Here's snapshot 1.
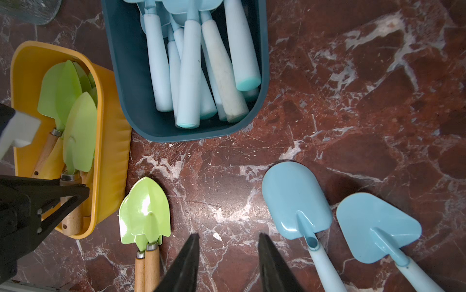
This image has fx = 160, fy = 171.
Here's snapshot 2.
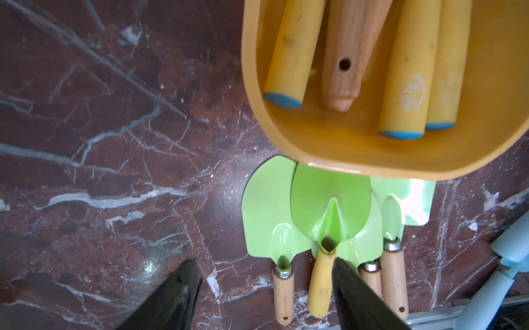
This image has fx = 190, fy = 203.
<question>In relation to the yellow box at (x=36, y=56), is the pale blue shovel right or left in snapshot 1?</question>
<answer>right</answer>
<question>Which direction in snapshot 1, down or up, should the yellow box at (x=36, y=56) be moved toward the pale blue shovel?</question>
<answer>down</answer>
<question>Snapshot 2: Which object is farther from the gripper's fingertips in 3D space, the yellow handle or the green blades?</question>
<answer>yellow handle</answer>
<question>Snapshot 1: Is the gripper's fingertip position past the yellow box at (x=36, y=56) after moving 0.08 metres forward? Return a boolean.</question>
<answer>False</answer>
